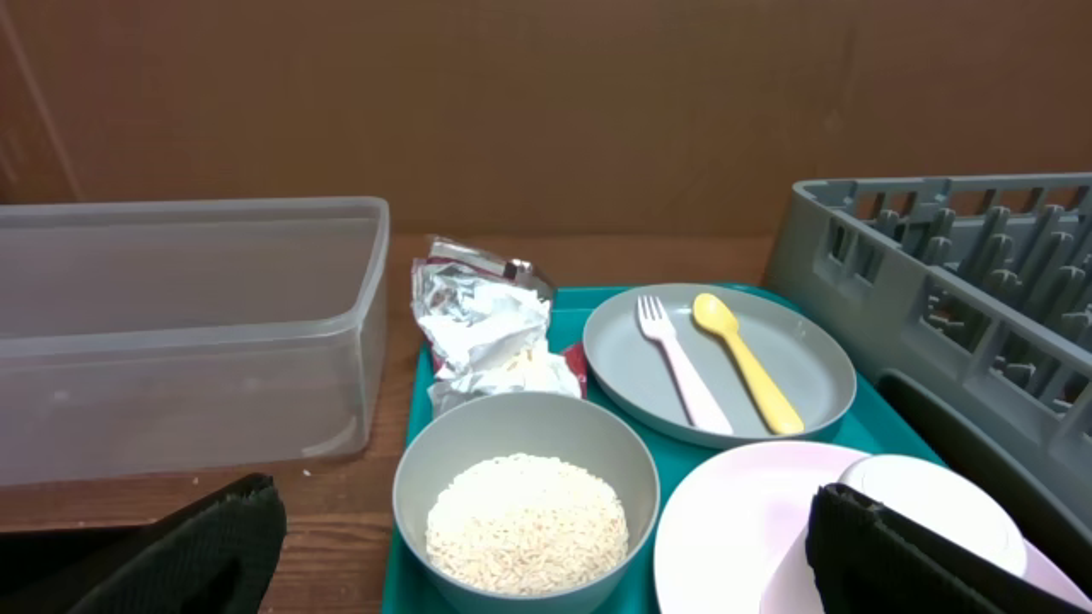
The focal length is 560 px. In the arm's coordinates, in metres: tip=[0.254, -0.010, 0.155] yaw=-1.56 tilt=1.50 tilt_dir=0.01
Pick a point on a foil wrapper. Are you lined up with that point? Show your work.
Foil wrapper: at (480, 307)
Spot straight below the gripper: below the image
Error right in the image ≈ -0.044 m
Error up in the image ≈ 0.265 m
Image right, in the arm's axes = (cos(yaw), sin(yaw)) = (cos(-1.56), sin(-1.56)) = (0.011, -1.000)
Image up, in the arm's axes = (-sin(yaw), cos(yaw)) = (1.000, 0.011)
Move = error right × image right + error up × image up = -0.044 × (0.011, -1.000) + 0.265 × (1.000, 0.011) = (0.265, 0.047) m
Target = tip + move = (0.254, -0.010) + (0.265, 0.047) = (0.519, 0.037) m
Distance to move = √(0.265² + 0.047²) = 0.269 m
Lined up (within 0.02 m)? 0.269 ≥ 0.02, so no
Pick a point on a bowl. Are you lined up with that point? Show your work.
Bowl: at (533, 423)
Spot straight below the gripper: below the image
Error right in the image ≈ -0.004 m
Error up in the image ≈ 0.165 m
Image right, in the arm's axes = (cos(yaw), sin(yaw)) = (cos(-1.56), sin(-1.56)) = (0.011, -1.000)
Image up, in the arm's axes = (-sin(yaw), cos(yaw)) = (1.000, 0.011)
Move = error right × image right + error up × image up = -0.004 × (0.011, -1.000) + 0.165 × (1.000, 0.011) = (0.165, 0.006) m
Target = tip + move = (0.254, -0.010) + (0.165, 0.006) = (0.419, -0.004) m
Distance to move = √(0.165² + 0.006²) = 0.165 m
Lined up (within 0.02 m)? 0.165 ≥ 0.02, so no
